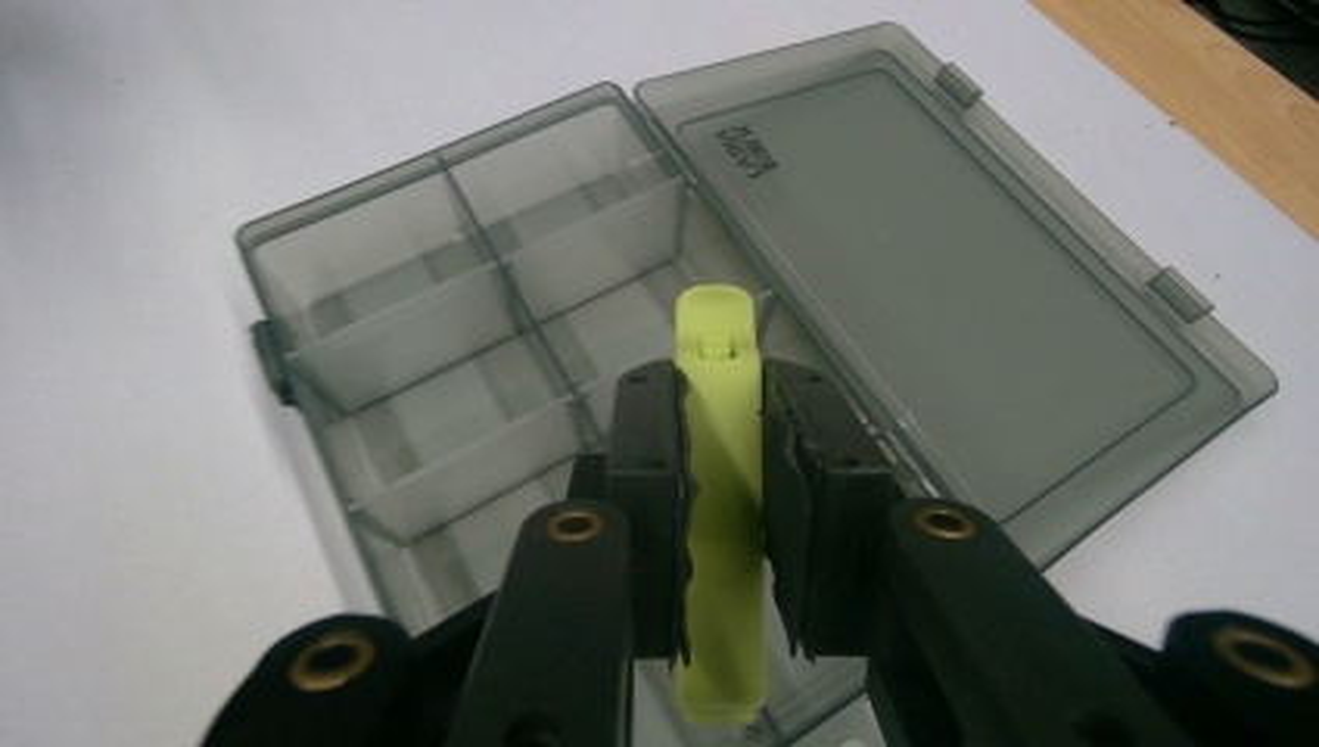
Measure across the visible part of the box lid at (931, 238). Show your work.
Actual size ≈ 20.3 cm
Endpoints: (771, 55), (1146, 483)
Size in pixels = √((1146 − 771)² + (483 − 55)²) = 569 px
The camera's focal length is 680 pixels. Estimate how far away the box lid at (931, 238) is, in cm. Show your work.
Depth = focal length × actual size ÷ size in pixels = 680 × 20.3 ÷ 569 = 24.3 cm
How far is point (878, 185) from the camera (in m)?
0.257
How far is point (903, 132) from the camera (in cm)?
27.0
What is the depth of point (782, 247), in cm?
24.0
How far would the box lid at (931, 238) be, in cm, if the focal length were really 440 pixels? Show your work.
Depth = focal length × actual size ÷ size in pixels = 440 × 20.3 ÷ 569 = 15.7 cm
